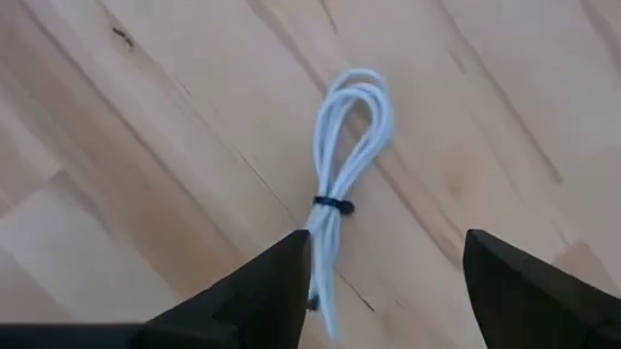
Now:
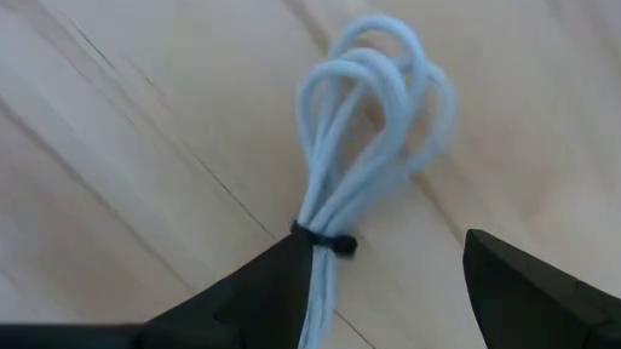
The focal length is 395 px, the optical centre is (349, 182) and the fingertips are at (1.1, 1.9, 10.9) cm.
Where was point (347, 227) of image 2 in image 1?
[345, 196]
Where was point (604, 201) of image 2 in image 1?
[505, 185]
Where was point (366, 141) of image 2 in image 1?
[350, 142]
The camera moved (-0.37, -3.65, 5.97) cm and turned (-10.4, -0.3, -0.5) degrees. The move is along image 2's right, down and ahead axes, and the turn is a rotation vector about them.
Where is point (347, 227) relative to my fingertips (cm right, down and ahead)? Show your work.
Same point in image 1: (345, 196)
Lens distortion: small
Corrected for the turn = (345, 196) rotated by (10.4, 0.3, 0.5) degrees = (347, 124)
Parallax in y = 124 - 227 = -103 px
Pixels from centre = 124 - 182 = -58 px
Depth = (focal length * move down - pixels from centre * move ahead) / parallax = (395 * (-3.65) - (-58) * 5.97) / (-103) = (-1441.75 - (-346.26)) / (-103) = -1095.49 / (-103) = 10.6 cm
Right of the camera = (x - centre x) * depth / focal length = (347 - 349) * 10.6 / 395 = -0.1 cm
Down from the camera = (y - centre y) * depth / focal length = (227 - 182) * 10.6 / 395 = 1.2 cm
Offset = (right, down, depth) - fingertips = (-0.1, 1.2, 10.6) - (1.1, 1.9, 10.9) = (-1.2, -0.7, -0.3) cm
Between the fingers? yes
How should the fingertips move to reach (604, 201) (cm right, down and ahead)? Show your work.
Same point in image 1: (505, 185)
Lens distortion: small
Corrected for the turn = (505, 185) rotated by (10.4, 0.3, 0.5) degrees = (510, 114)
Parallax in x = 510 - 604 = -94 px
Pixels from centre = 510 - 349 = 161 px
Depth = (focal length * move right - pixels from centre * move ahead) / parallax = (395 * (-0.37) - 161 * 5.97) / (-94) = (-146.15 - 961.17) / (-94) = -1107.32 / (-94) = 11.8 cm
Right of the camera = (x - centre x) * depth / focal length = (604 - 349) * 11.8 / 395 = 7.6 cm
Down from the camera = (y - centre y) * depth / focal length = (201 - 182) * 11.8 / 395 = 0.6 cm
Offset = (right, down, depth) - fingertips = (7.6, 0.6, 11.8) - (1.1, 1.9, 10.9) = (6.5, -1.3, 0.9) cm
Between the fingers? no
